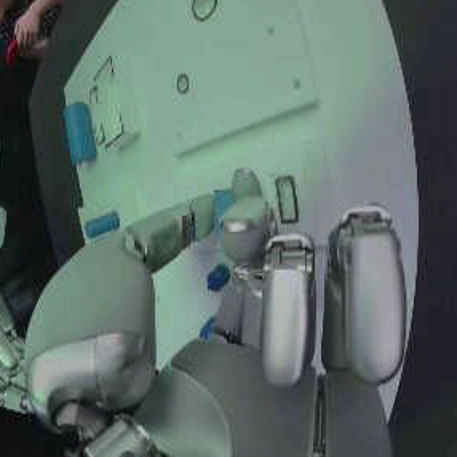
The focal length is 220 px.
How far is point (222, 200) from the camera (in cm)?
13.1
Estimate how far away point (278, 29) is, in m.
0.105
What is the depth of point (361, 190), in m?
0.101
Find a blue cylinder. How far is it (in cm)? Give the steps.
Location: (77, 119)
Edges: (75, 102), (83, 159)
Span in the image = √((83 − 75)² + (159 − 102)²) = 58 px
Actual span ≈ 6.1 cm
Depth = focal length × actual span ÷ span in the image = 220 × 6.1 ÷ 58 = 23.1 cm
